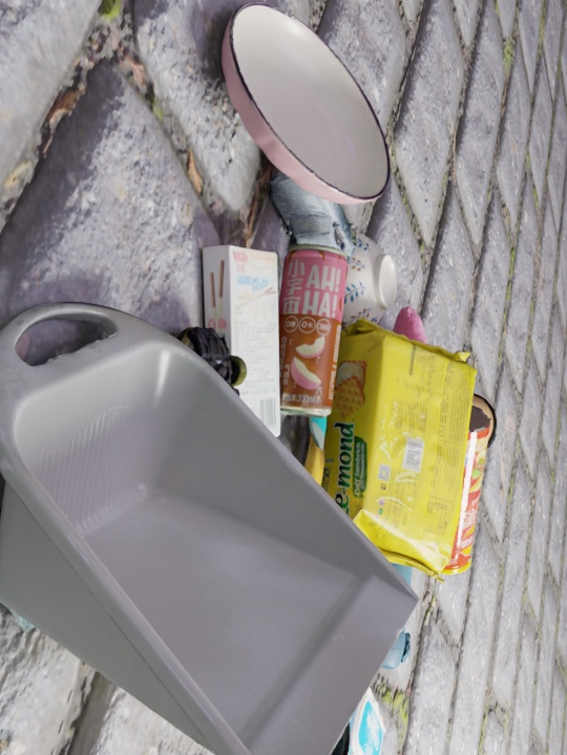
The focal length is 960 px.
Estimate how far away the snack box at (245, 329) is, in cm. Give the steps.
Edges: (274, 252), (275, 437)
True size across the view ≈ 15.0 cm
Size in the image = √((275 − 274)² + (437 − 252)²) = 185 px
Depth = focal length × true size ÷ size in the image = 960 × 15.0 ÷ 185 = 77.8 cm
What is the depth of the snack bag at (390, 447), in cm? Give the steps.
Edges: (420, 341), (389, 561)
True size across the view ≈ 22.1 cm
Size in the image = √((420 − 389)² + (561 − 341)²) = 222 px
Depth = focal length × true size ÷ size in the image = 960 × 22.1 ÷ 222 = 95.6 cm
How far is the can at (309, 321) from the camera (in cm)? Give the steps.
Edges: (318, 247), (298, 414)
True size across the view ≈ 14.9 cm
Size in the image = √((318 − 298)² + (414 − 247)²) = 168 px
Depth = focal length × true size ÷ size in the image = 960 × 14.9 ÷ 168 = 85.1 cm
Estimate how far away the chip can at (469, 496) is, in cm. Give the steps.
Edges: (485, 399), (453, 574)
True size across the view ≈ 22.4 cm
Size in the image = √((485 − 453)² + (574 − 399)²) = 178 px
Depth = focal length × true size ÷ size in the image = 960 × 22.4 ÷ 178 = 120.8 cm
